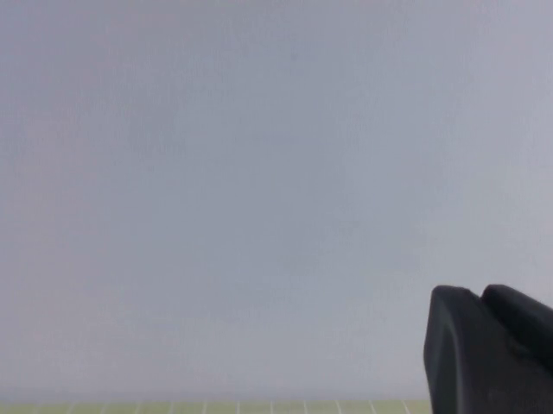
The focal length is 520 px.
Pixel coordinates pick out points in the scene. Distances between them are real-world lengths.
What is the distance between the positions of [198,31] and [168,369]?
0.44 meters

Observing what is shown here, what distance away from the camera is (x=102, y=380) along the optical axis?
0.71 meters

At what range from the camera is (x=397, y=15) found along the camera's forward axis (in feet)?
1.94

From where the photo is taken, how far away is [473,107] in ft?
2.03

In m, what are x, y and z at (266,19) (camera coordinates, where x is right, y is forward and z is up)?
(-0.005, 0.588, 0.218)

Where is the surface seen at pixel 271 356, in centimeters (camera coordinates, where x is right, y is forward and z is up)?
(0.1, 70.8, -19.3)

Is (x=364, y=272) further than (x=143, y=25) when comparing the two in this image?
Yes

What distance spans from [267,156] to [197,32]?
161mm

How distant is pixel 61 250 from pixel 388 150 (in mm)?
423

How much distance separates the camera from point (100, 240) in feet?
2.16

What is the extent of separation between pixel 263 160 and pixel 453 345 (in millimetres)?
549

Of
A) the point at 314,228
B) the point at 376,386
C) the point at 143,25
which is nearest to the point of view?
the point at 143,25

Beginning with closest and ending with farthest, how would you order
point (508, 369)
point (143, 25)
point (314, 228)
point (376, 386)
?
1. point (508, 369)
2. point (143, 25)
3. point (314, 228)
4. point (376, 386)

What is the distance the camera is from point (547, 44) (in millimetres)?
602

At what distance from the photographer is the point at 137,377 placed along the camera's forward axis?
712mm

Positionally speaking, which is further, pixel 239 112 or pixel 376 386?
pixel 376 386

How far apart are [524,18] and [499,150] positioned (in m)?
0.15

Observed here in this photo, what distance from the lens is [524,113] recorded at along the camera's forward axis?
24.54 inches

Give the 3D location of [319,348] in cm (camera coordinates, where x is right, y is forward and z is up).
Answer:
(6.5, 70.6, -18.1)

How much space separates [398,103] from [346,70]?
74mm

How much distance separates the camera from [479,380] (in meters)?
0.08

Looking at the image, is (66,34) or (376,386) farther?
(376,386)

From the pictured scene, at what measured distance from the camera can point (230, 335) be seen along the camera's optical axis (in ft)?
2.29
